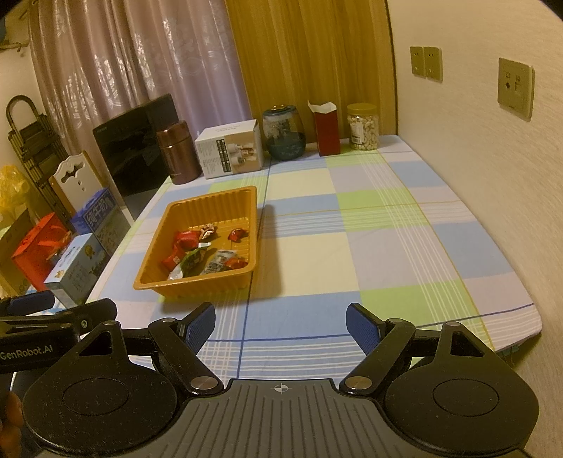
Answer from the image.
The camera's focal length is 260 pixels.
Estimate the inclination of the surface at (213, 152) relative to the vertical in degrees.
2 degrees
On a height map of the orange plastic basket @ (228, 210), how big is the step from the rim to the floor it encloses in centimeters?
6.4 cm
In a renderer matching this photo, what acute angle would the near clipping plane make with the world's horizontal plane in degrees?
53 degrees
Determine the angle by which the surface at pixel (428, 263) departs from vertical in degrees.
90 degrees
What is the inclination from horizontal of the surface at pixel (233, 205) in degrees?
76 degrees
